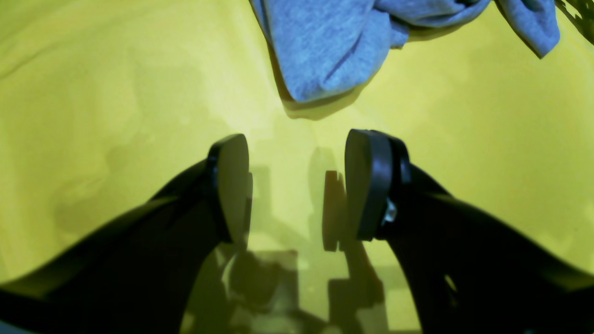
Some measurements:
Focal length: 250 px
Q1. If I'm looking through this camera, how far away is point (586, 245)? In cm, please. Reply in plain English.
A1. Close to 15.9 cm.

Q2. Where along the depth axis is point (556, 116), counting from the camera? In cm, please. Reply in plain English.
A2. 18.0 cm.

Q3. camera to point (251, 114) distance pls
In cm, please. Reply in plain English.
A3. 16.3 cm or so.

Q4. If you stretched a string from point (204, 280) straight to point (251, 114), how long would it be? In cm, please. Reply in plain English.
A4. About 10.3 cm apart.

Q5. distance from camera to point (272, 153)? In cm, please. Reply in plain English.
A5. Estimated at 15.9 cm.

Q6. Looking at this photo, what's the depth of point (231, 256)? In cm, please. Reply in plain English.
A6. 14.7 cm or so.

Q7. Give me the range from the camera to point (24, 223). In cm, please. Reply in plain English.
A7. 13.8 cm or so.

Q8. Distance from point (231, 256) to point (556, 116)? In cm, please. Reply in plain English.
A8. That's roughly 24.8 cm.

